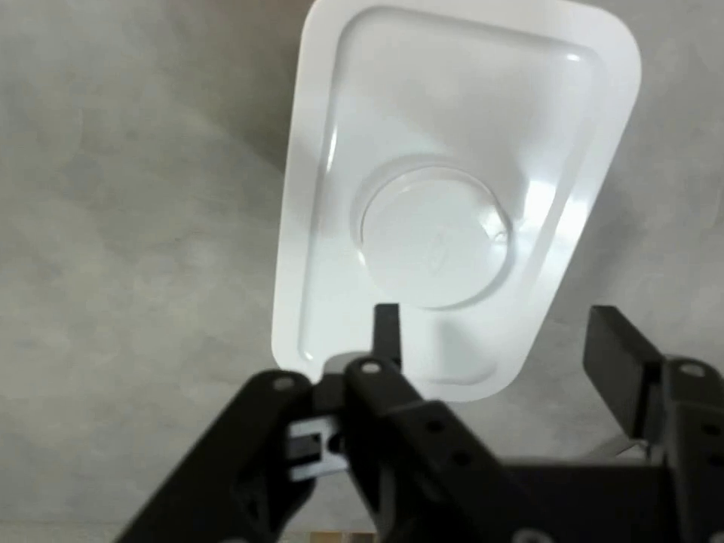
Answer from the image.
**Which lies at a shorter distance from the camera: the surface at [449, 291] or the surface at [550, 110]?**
the surface at [550, 110]

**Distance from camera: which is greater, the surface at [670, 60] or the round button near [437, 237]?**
the surface at [670, 60]

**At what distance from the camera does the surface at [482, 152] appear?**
~18 cm

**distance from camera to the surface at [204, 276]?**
~40 cm

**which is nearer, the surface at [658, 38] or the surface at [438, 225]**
the surface at [438, 225]

